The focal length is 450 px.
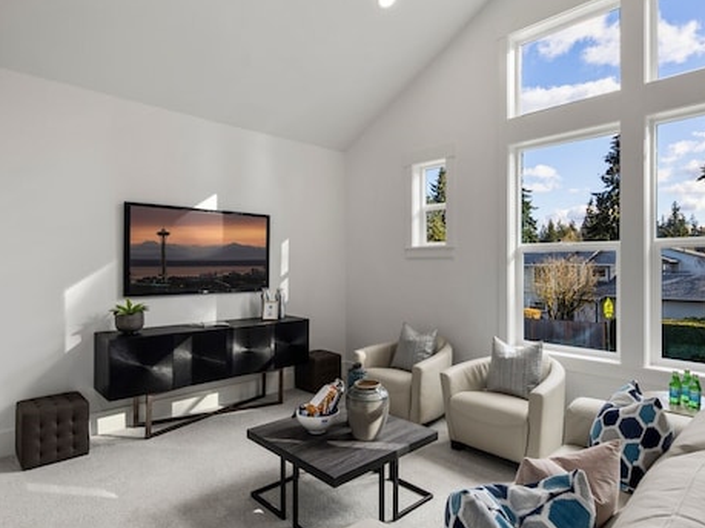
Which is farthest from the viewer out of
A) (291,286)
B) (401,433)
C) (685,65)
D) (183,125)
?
(291,286)

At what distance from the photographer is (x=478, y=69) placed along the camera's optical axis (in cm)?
416

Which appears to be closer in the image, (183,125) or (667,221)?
(667,221)

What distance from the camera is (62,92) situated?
351 centimetres

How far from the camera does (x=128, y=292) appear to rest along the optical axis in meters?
3.80

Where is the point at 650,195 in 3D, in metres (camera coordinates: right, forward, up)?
(2.16, 3.21, 0.49)

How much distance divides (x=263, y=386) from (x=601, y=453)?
361 cm

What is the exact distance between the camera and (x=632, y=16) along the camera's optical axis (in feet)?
10.7

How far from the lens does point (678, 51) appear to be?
313 cm

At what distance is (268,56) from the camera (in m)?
3.89

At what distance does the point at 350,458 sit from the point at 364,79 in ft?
11.8

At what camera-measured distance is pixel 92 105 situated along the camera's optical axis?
3.65m

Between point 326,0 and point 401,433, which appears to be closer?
point 401,433

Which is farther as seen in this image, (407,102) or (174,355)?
(407,102)

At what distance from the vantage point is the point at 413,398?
144 inches

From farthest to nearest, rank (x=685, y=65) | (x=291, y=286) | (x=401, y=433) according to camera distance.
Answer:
1. (x=291, y=286)
2. (x=685, y=65)
3. (x=401, y=433)

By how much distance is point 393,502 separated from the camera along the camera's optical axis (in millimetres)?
2412

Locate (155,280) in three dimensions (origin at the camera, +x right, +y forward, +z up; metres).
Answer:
(-1.71, 3.96, -0.14)

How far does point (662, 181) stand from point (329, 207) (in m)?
3.29

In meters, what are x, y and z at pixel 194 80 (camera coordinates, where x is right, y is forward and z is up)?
(-1.34, 3.88, 1.56)

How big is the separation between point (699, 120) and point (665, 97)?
0.27 m

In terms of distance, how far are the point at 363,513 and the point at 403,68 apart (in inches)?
154

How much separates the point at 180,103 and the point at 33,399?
2640 millimetres
